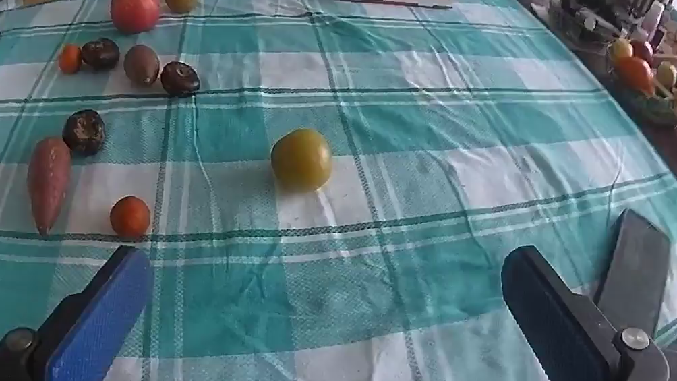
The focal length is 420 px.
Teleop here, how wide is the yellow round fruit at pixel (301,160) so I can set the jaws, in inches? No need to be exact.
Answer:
2in
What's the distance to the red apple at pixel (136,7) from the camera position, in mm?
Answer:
470mm
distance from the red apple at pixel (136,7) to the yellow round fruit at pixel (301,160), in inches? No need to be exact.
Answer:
13in
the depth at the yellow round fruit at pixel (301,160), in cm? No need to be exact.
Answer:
32cm
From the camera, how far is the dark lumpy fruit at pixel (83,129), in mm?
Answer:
330mm
